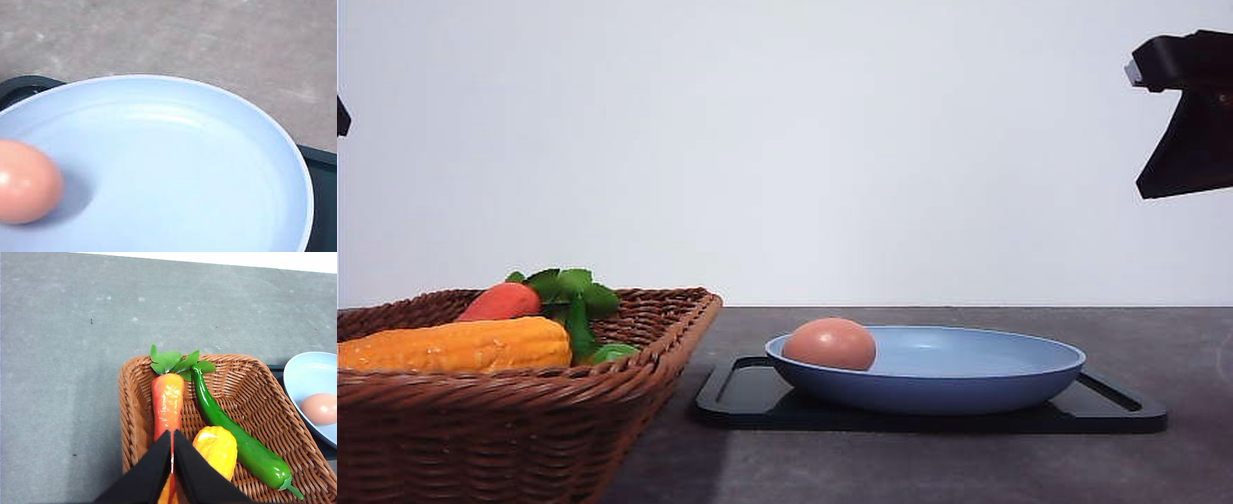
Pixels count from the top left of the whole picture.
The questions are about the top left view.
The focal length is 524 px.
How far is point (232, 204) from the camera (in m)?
0.30
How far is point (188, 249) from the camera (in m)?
0.28
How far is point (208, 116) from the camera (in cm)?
33.3
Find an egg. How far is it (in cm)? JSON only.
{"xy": [7, 181], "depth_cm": 25.8}
